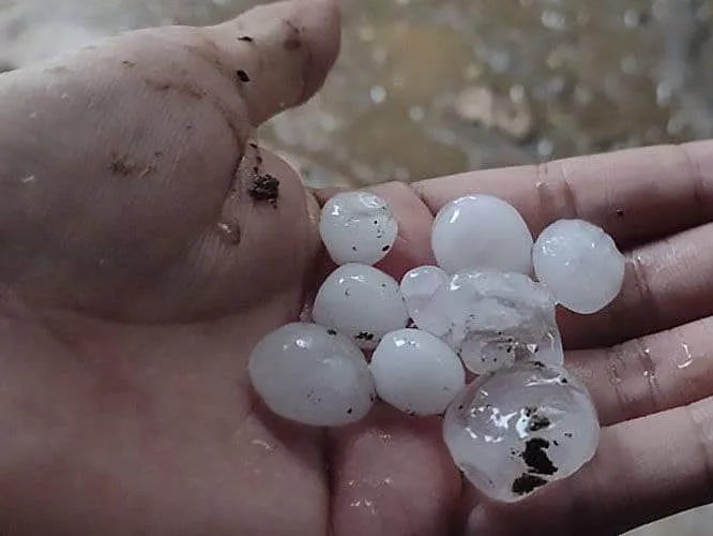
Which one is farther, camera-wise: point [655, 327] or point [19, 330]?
point [655, 327]
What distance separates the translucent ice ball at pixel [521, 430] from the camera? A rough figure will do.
28 centimetres
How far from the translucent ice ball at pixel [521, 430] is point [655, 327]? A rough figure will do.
5 centimetres
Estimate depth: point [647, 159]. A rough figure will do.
33 centimetres
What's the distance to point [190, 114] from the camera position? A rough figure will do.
29 centimetres
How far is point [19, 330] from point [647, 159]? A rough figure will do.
13 centimetres
